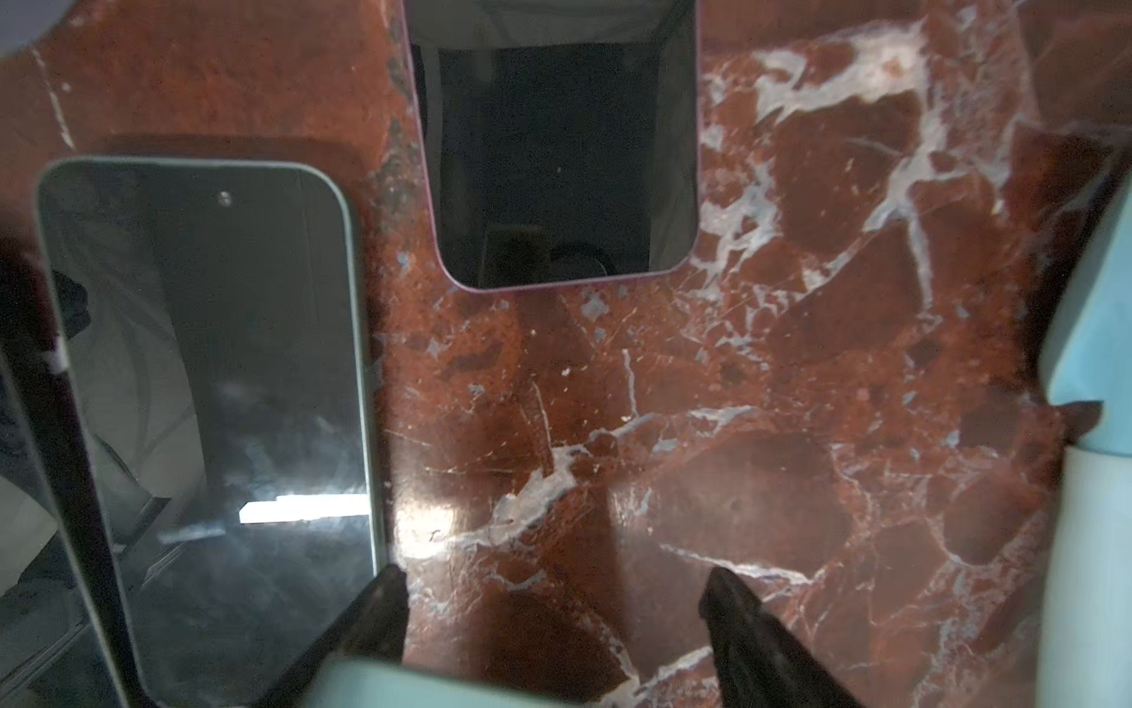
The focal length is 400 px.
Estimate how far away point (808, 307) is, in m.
0.123
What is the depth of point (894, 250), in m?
0.122
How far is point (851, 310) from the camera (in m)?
0.125
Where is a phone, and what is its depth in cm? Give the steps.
Location: (556, 87)
Endpoints: (424, 144), (698, 143)
Apparent span = √((698 - 424)² + (144 - 143)²) = 274 px
Real span ≈ 7.1 cm
Distance = focal length · real span / apparent span = 400 · 7.1 / 274 = 10.4 cm
